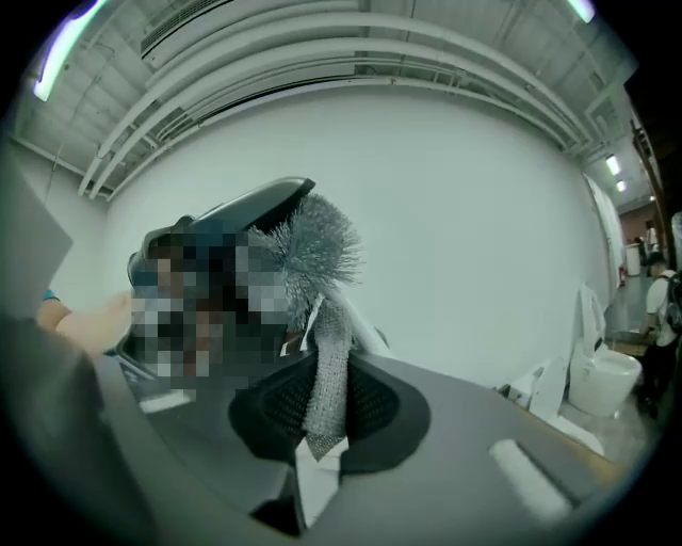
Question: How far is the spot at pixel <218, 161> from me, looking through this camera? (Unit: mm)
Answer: About 726 millimetres

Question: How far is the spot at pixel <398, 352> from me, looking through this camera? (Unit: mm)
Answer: About 574 millimetres

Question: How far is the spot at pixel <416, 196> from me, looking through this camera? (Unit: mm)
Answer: About 660 millimetres

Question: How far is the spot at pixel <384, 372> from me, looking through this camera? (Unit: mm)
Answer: About 57 millimetres

